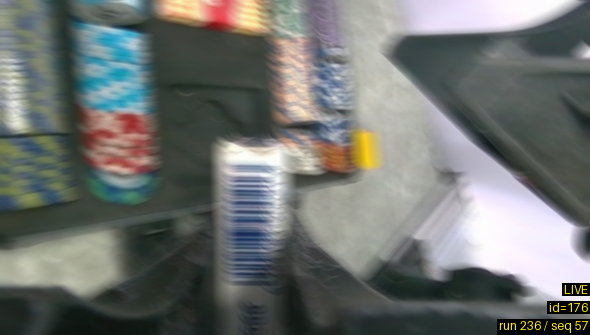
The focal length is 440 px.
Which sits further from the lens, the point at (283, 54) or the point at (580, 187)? The point at (283, 54)
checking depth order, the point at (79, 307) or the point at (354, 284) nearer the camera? The point at (79, 307)
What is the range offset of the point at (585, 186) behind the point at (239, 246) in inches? 1.8 in
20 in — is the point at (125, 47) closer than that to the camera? Yep
